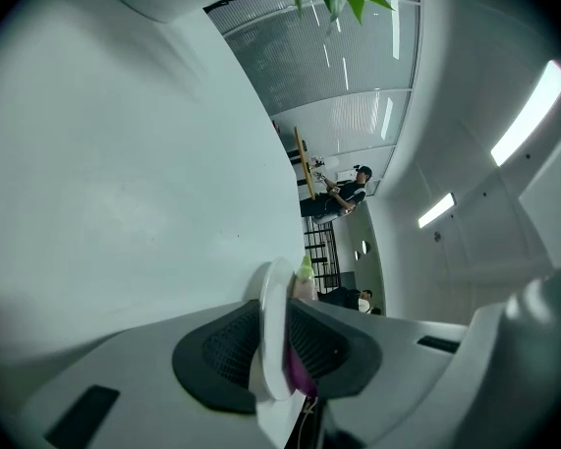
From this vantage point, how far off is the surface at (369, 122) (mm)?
Approximately 1774 mm.
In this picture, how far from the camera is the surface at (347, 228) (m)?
Approximately 4.057 m.
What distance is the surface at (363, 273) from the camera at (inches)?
Approximately 144.3 in.
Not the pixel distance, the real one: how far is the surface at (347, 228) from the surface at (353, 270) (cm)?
Approximately 119.4 cm.
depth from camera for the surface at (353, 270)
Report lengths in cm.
Approximately 378.1 cm.
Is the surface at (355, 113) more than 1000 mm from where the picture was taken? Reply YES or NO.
YES.
